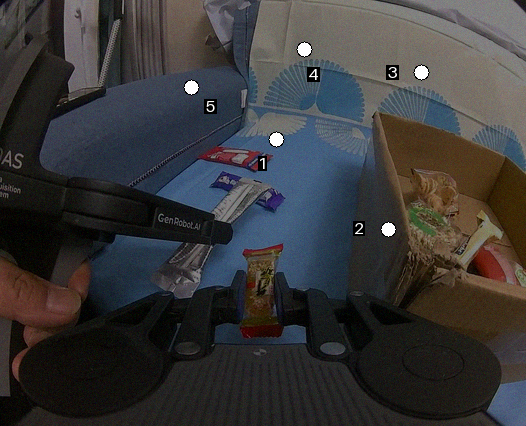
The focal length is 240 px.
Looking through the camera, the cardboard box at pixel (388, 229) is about 0.129 metres away.
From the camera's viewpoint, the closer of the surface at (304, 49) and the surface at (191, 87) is the surface at (191, 87).
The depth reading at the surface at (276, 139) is 0.551 metres.
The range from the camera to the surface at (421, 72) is 0.458 metres.
